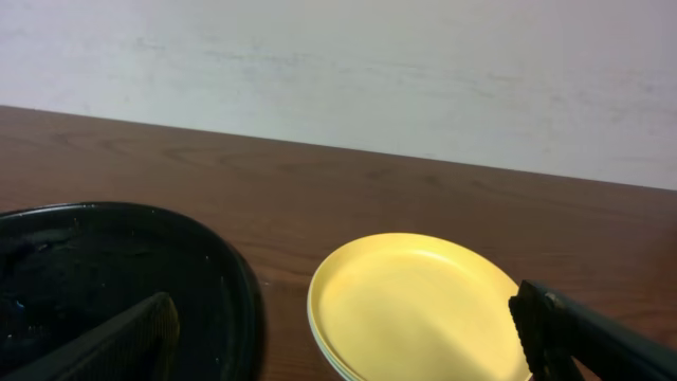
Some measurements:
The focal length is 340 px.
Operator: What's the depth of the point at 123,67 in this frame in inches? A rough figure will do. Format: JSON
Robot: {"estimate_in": 23}
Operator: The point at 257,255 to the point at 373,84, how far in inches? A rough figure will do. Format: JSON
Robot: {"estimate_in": 14}
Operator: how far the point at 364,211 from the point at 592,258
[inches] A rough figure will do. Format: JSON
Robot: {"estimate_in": 11}
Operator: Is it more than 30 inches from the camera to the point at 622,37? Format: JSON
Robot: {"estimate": false}
